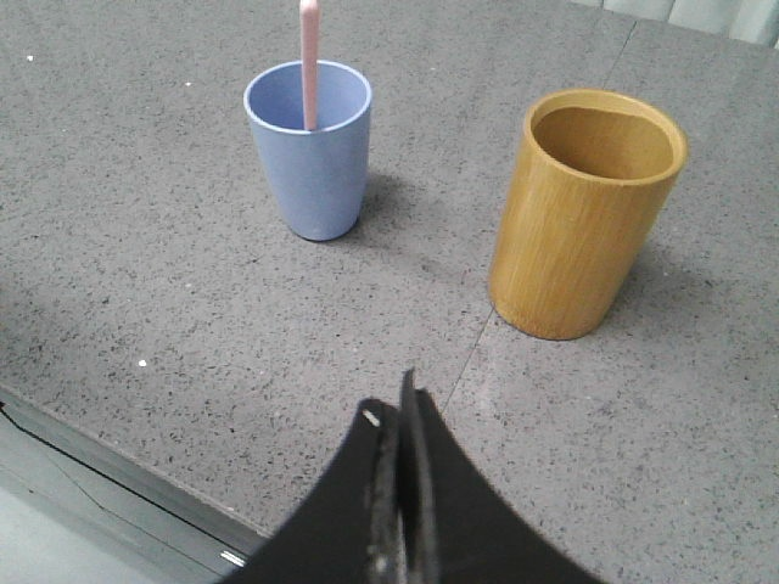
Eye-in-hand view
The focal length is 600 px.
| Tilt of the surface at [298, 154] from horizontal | 84° |
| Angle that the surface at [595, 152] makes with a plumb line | 0° |
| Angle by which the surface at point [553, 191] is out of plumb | 1° |
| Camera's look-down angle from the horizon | 51° |
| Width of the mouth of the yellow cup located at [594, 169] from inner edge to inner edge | 74 mm |
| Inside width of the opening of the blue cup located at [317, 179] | 72 mm |
